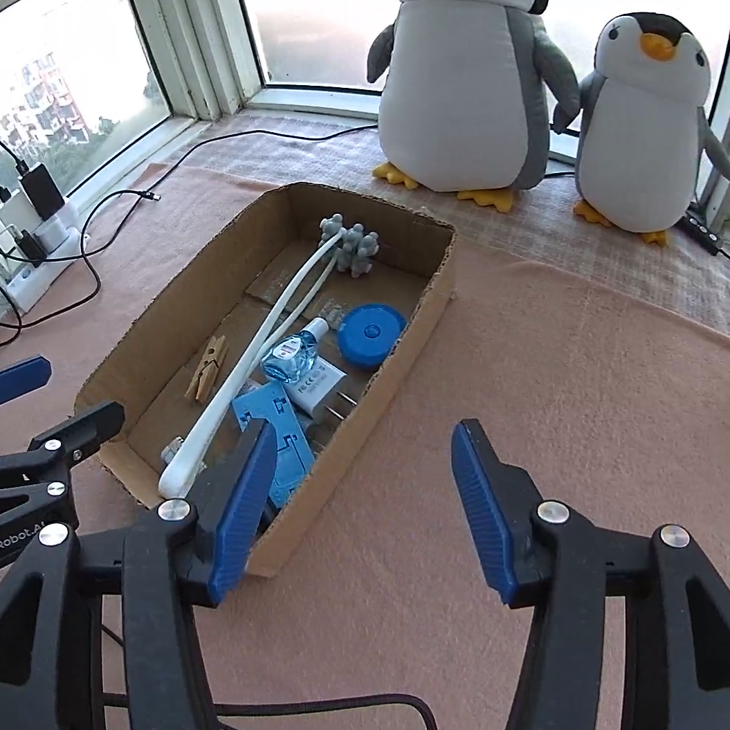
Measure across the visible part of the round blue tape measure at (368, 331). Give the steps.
Actual size: about 5.0 cm
Endpoints: (350, 362), (385, 304)
Size in the image = sqrt((385 - 350)^2 + (362 - 304)^2) = 68 px
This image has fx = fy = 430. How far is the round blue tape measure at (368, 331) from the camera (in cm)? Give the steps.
Depth = focal length * actual size / size in the image = 430 * 5.0 / 68 = 31.6 cm
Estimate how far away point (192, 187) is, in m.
0.49
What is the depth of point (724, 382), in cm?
24.9
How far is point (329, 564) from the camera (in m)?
0.23
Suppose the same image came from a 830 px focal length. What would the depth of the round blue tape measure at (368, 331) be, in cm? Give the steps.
Depth = focal length * actual size / size in the image = 830 * 5.0 / 68 = 61.0 cm
